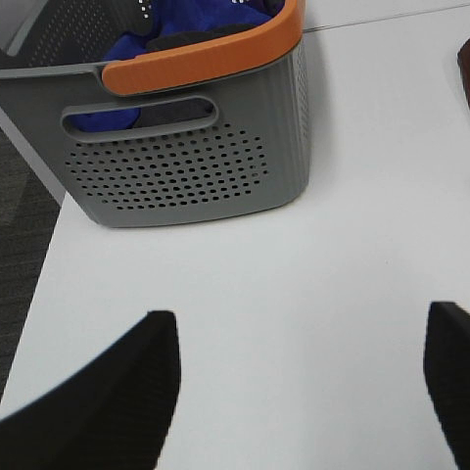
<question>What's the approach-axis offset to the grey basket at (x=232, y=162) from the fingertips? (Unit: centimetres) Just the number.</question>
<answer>30.3</answer>
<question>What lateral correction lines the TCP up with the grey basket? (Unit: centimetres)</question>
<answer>left: 5.1</answer>
